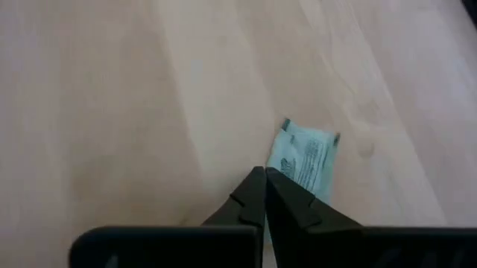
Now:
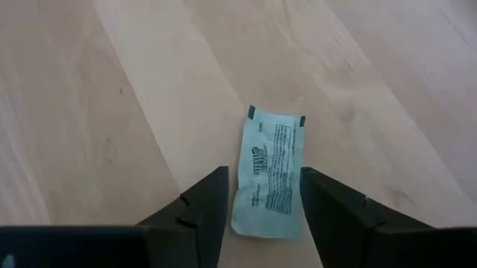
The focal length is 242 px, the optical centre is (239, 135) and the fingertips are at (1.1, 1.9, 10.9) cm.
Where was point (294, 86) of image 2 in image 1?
[326, 112]
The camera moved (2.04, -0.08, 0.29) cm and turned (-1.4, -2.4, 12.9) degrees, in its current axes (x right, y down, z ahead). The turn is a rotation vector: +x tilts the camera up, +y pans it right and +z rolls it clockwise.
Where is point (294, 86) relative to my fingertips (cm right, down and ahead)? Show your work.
In image 1: (326, 112)
Lens distortion: small
With the camera's turn undone = (326, 112) rotated by (1.4, 2.4, -12.9) degrees = (330, 85)
Parallax in x = 330 − 294 = 36 px
Pixels from centre = 330 − 239 = 91 px
Depth = (focal length × move right − pixels from centre × move ahead) ÷ parallax = (242 × 2.04 − 91 × 0.29) ÷ 36 = (493.68 − 26.39) ÷ 36 = 467.29 ÷ 36 = 13.0 cm
Right of the camera = (x − centre x) × depth ÷ focal length = (294 − 239) × 13.0 ÷ 242 = 3.0 cm
Down from the camera = (y − centre y) × depth ÷ focal length = (86 − 135) × 13.0 ÷ 242 = -2.6 cm
From the fingertips = (right, down, depth) − fingertips = (3.0, -2.6, 13.0) − (1.1, 1.9, 10.9) = (1.9, -4.5, 2.1) cm
Would the fingertips close on that exact spot? no
